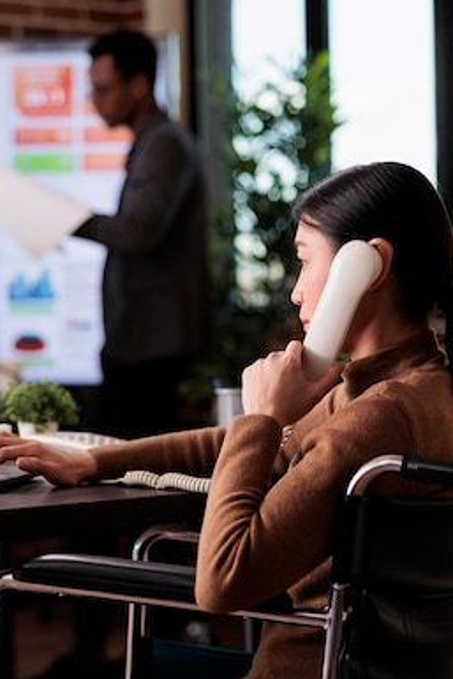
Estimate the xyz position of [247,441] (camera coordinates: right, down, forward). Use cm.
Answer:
(2, 11, 282)

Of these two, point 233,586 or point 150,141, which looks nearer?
point 233,586

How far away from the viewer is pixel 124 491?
3535mm

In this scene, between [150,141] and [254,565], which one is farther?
[150,141]

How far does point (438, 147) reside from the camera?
823 centimetres

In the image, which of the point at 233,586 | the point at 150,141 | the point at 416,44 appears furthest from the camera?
the point at 416,44

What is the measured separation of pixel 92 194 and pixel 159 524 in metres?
4.88

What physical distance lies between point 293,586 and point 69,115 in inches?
225

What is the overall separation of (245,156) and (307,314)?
5111 mm

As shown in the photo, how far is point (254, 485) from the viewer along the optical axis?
9.12 feet

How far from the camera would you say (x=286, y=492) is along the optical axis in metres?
2.69

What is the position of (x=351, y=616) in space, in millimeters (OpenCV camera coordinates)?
(132, 291, 2665)

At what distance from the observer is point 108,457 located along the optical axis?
3.64m

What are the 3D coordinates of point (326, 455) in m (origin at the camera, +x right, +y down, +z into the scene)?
(0.11, 0.12, 2.70)

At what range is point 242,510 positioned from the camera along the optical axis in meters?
2.73

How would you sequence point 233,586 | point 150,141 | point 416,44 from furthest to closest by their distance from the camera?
1. point 416,44
2. point 150,141
3. point 233,586

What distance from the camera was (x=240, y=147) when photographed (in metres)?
8.20

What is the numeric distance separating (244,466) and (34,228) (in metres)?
3.14

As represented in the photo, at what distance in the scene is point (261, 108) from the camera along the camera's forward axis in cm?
808

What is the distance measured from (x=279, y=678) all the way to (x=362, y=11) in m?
5.95

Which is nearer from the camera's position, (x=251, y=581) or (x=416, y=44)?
(x=251, y=581)

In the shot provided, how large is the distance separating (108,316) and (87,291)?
116cm

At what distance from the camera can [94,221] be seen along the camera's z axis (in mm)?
6794
